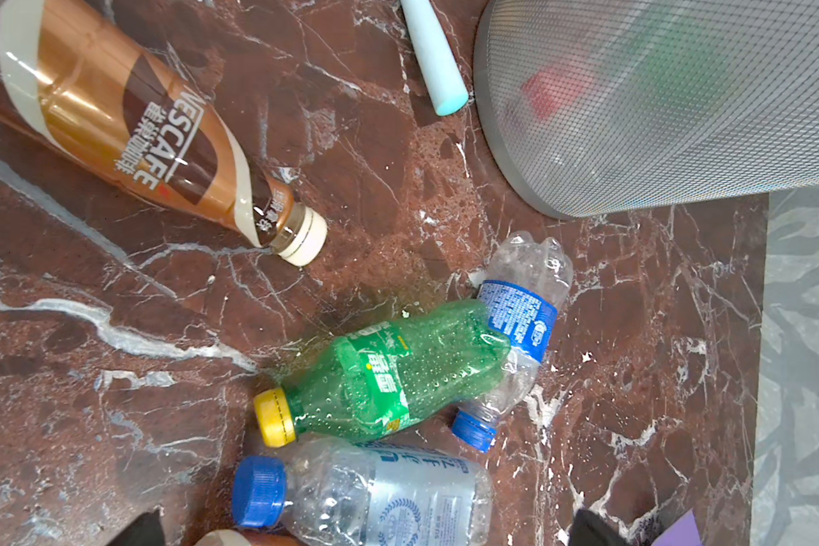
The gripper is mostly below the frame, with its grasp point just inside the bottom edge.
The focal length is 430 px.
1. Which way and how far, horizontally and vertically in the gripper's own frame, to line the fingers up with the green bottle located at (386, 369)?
Right 1.4 cm, down 5.7 cm.
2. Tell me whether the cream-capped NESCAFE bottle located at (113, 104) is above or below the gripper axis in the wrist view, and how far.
Up 7.3 cm.
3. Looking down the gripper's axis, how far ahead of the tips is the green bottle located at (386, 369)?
13.8 cm.
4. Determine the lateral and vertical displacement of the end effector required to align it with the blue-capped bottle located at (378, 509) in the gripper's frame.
Right 0.9 cm, down 11.7 cm.
